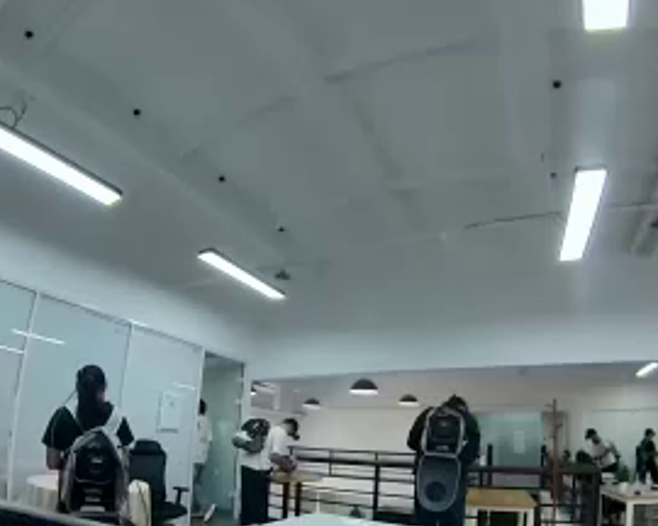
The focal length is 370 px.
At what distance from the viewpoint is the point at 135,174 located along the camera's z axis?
10.889 feet

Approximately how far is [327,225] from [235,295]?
176.7cm

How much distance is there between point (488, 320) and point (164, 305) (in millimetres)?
3759

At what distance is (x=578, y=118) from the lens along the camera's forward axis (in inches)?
103.40

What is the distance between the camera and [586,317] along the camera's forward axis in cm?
360.1

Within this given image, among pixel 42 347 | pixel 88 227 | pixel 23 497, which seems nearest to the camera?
pixel 23 497

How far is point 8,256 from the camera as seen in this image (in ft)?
8.771

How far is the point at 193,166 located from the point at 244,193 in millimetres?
583

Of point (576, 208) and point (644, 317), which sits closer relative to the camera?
point (576, 208)

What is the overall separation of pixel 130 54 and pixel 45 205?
5.576ft

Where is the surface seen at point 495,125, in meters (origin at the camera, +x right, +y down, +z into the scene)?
(1.307, -1.142, 2.886)

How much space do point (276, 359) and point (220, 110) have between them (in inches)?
131.16

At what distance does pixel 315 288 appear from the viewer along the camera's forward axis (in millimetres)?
5165

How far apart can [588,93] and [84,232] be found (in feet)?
14.754

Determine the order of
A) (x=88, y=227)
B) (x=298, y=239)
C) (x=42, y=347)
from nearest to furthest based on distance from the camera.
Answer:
(x=42, y=347) → (x=88, y=227) → (x=298, y=239)

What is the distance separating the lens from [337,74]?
104.88 inches

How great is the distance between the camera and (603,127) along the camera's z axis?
2638mm

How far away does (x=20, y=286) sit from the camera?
270.1 centimetres

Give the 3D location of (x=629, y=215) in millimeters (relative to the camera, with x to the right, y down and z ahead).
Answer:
(3019, -654, 3282)

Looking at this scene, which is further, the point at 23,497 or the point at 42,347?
the point at 42,347

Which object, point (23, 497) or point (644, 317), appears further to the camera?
point (644, 317)

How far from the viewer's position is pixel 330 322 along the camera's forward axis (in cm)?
490.5

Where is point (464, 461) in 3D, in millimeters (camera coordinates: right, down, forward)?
(1023, 1404, 2336)
